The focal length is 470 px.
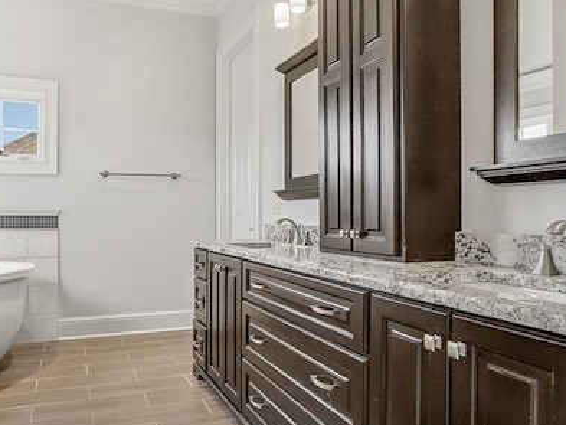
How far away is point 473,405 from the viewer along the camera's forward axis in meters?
1.05

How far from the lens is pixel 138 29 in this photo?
4150 mm

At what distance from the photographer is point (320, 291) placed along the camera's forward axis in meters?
1.59

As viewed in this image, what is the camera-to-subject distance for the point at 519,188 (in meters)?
1.71

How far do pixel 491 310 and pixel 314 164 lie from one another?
70.1 inches

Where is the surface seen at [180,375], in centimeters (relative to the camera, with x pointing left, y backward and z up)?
(69, -305, -109)

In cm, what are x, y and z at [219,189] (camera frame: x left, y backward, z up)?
(60, -432, 21)

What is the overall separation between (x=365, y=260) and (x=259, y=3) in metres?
2.50

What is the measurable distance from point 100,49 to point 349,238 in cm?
315

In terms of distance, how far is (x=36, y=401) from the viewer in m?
2.53

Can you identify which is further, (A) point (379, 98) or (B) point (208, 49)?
(B) point (208, 49)

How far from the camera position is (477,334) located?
3.45 feet

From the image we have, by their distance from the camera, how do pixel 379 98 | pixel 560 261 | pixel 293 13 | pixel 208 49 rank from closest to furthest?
pixel 560 261 → pixel 379 98 → pixel 293 13 → pixel 208 49

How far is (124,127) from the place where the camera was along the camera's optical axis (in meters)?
4.08

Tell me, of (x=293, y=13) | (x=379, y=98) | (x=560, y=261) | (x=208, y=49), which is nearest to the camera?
(x=560, y=261)

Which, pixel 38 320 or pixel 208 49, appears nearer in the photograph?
pixel 38 320

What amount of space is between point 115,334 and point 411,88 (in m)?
3.32

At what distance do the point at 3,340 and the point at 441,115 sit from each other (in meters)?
2.88

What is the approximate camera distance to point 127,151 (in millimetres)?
4093

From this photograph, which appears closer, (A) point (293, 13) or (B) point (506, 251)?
(B) point (506, 251)

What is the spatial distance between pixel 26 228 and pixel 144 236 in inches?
38.7

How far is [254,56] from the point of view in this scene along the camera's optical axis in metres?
3.58

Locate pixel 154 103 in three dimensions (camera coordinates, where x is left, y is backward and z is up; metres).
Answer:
(1.18, -4.21, 1.00)
